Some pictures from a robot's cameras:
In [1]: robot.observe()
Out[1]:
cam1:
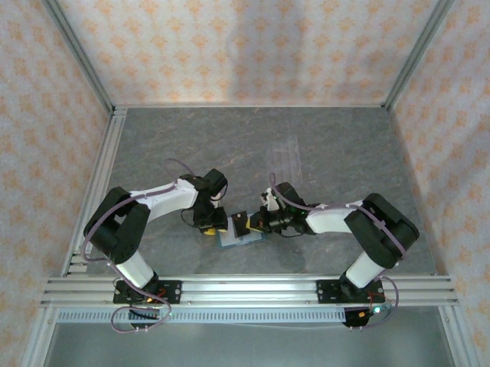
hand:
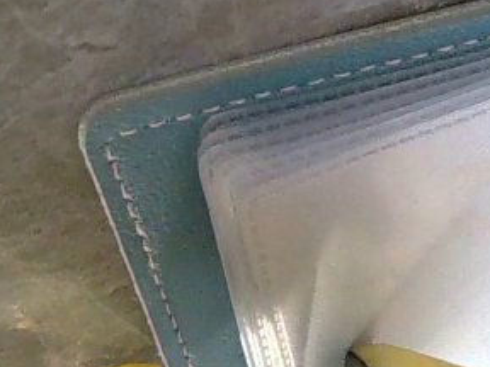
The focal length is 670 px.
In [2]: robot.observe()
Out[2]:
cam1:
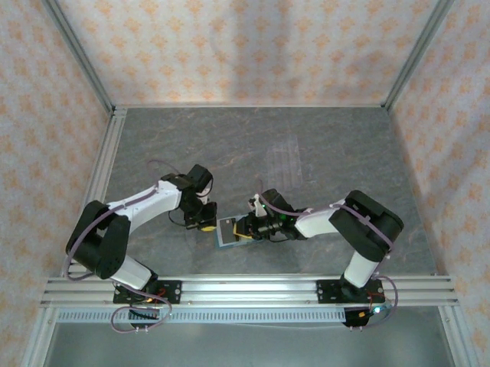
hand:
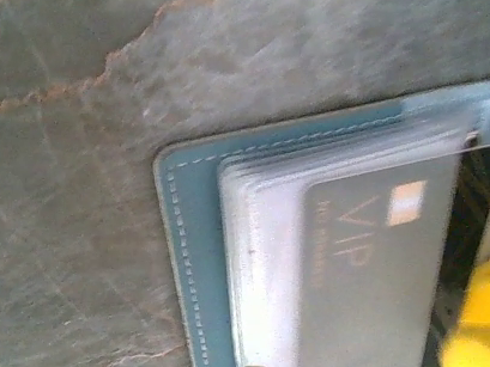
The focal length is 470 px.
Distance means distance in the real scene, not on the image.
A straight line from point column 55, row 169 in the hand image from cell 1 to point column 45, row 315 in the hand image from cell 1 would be 2.4 cm long.
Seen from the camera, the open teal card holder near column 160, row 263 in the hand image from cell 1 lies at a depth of 8.5 cm.
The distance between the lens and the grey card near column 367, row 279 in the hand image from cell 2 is 11.8 cm.
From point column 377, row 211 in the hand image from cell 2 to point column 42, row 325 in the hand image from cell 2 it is 8.4 cm.
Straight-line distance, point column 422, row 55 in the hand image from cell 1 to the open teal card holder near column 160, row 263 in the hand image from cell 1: 4.1 cm.
